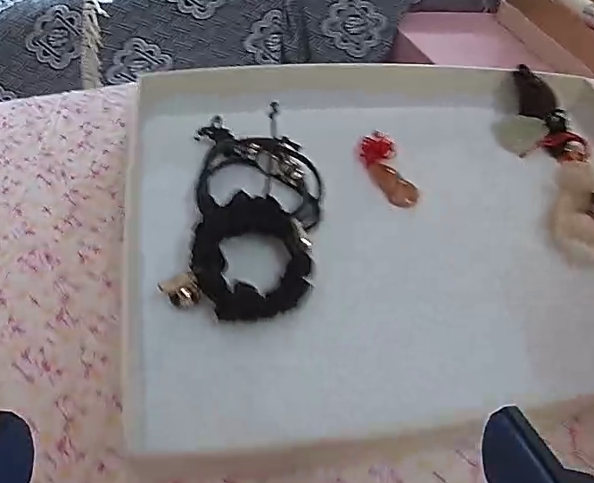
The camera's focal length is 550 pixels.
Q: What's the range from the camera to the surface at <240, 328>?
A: Approximately 24.4 centimeters
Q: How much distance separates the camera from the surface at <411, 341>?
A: Approximately 24.6 centimeters
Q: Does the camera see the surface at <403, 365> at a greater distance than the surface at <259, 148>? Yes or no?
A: No
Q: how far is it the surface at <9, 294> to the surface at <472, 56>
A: Approximately 58.0 centimeters
